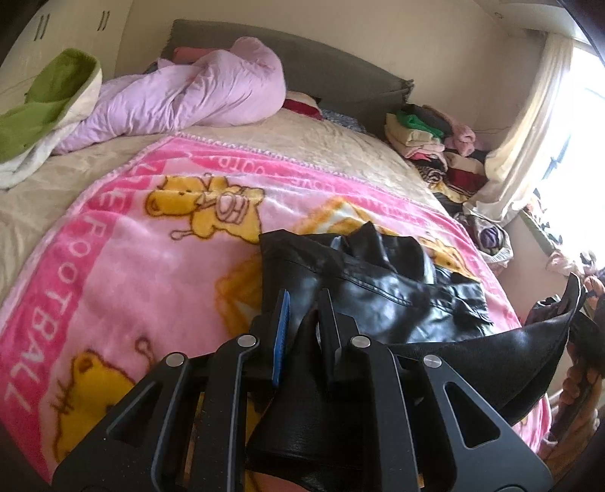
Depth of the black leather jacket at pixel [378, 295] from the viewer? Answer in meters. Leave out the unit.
0.283
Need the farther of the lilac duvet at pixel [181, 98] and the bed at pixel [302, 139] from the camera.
bed
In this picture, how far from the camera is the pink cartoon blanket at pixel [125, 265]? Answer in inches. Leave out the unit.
8.6
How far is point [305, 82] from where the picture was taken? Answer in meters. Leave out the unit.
1.516
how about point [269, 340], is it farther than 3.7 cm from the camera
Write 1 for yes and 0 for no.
1
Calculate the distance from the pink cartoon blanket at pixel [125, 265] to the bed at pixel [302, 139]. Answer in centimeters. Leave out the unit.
84.2
